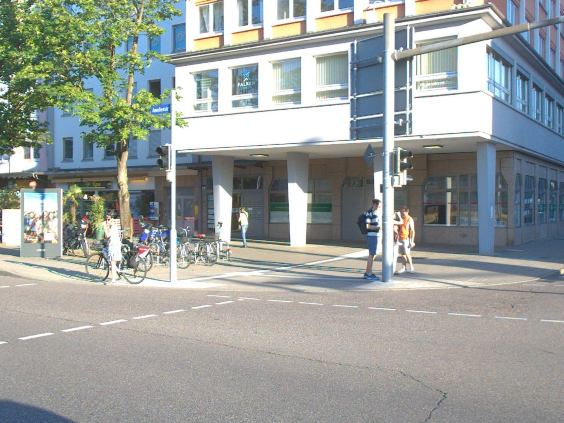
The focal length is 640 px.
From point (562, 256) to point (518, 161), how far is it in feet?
22.9

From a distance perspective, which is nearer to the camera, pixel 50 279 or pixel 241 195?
pixel 50 279

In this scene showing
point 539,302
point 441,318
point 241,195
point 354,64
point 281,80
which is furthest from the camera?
point 241,195

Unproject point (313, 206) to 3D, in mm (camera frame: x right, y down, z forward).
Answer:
(1602, -272, 33009)

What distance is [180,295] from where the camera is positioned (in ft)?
42.1

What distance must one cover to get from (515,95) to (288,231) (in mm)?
13105

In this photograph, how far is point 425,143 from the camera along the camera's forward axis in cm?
2522

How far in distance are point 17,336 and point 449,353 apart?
537 centimetres

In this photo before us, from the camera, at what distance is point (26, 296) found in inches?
488

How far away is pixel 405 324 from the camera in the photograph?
30.0ft

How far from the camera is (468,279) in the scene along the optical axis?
16.3m

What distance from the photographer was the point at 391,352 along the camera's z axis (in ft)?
23.7

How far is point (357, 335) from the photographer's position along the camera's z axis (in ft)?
27.0

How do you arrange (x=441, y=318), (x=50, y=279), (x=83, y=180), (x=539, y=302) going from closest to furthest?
(x=441, y=318), (x=539, y=302), (x=50, y=279), (x=83, y=180)

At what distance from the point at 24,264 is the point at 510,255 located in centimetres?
1631

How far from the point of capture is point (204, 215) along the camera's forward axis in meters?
36.8

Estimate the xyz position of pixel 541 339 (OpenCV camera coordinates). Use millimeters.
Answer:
(3225, 1515, 8001)

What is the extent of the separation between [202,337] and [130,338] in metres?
0.91

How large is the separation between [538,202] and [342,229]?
1009 cm

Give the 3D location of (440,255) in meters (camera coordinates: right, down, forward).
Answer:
(5.64, 1.50, 22.87)

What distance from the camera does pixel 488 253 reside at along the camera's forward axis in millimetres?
23579

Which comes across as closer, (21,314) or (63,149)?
(21,314)

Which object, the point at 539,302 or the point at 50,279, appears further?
the point at 50,279
